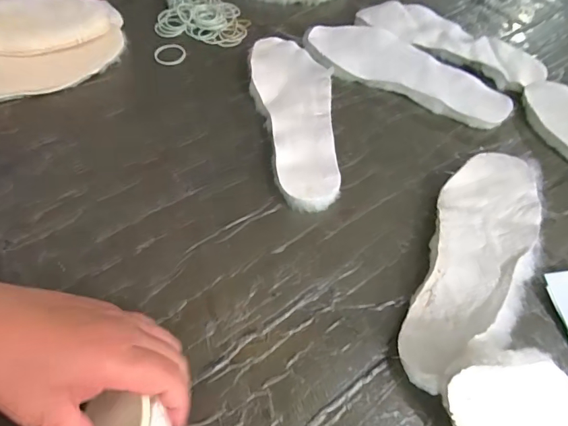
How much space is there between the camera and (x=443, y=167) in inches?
18.63

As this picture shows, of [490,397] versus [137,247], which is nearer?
[490,397]

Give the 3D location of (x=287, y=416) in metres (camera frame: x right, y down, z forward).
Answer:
(0.003, 0.150, 0.315)

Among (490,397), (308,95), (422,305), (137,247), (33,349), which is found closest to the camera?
(33,349)

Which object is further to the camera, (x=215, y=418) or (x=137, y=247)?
(x=137, y=247)

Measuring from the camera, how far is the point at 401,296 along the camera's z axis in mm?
375

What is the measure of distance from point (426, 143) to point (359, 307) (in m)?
0.227

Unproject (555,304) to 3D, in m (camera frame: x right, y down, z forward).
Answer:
(0.235, 0.079, 0.369)

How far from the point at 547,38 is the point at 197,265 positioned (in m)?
0.591

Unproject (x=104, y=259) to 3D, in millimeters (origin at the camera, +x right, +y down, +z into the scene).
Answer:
(-163, 42, 387)

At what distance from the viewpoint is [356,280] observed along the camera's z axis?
0.386 metres

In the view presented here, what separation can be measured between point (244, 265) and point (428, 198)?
204 millimetres

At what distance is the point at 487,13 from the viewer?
2.201 feet

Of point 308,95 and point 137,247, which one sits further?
point 308,95

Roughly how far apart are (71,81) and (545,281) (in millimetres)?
557

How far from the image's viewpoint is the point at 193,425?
1.008 ft

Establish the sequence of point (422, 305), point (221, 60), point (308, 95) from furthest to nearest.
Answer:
point (221, 60) > point (308, 95) > point (422, 305)

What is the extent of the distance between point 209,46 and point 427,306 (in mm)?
454

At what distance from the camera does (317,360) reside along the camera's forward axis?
34.1cm

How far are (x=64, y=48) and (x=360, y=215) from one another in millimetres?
410

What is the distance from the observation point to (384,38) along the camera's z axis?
57.8cm

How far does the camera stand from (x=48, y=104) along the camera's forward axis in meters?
0.513

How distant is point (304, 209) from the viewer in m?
0.422
